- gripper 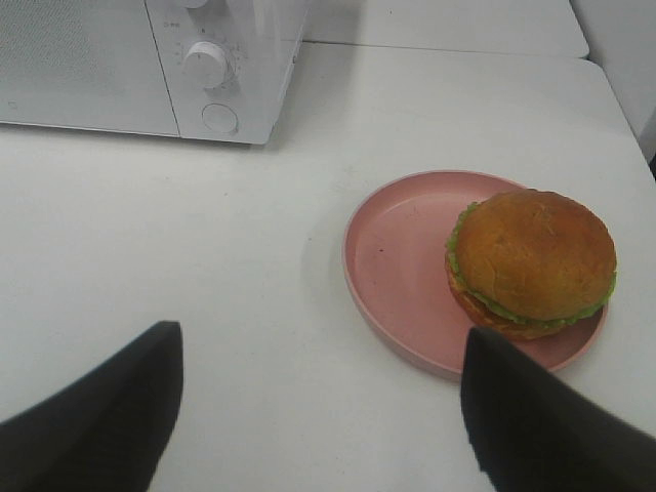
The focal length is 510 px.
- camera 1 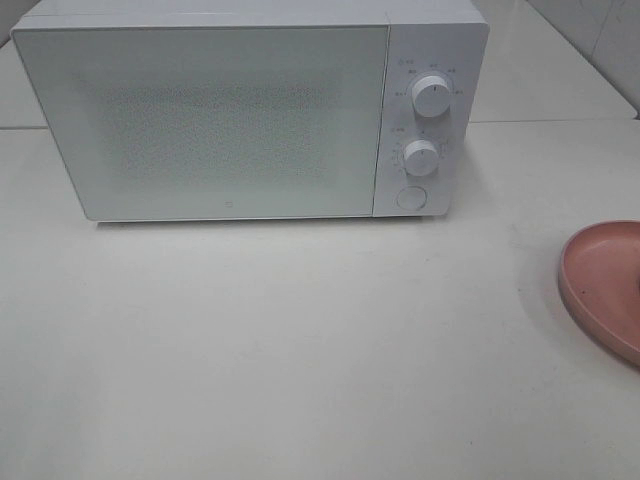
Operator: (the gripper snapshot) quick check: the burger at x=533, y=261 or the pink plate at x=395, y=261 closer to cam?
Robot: The burger, I think.
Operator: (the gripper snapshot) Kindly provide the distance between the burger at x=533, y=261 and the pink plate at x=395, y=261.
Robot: About 12.7 centimetres.
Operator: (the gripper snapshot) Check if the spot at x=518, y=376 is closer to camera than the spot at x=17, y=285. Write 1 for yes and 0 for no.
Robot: 1
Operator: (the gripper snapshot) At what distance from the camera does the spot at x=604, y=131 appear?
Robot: The camera is 56.4 centimetres from the spot at x=604, y=131.
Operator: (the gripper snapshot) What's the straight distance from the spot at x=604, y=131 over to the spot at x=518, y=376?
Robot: Straight line: 55.5 centimetres.
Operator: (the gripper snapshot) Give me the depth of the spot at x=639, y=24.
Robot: 57.9 centimetres.
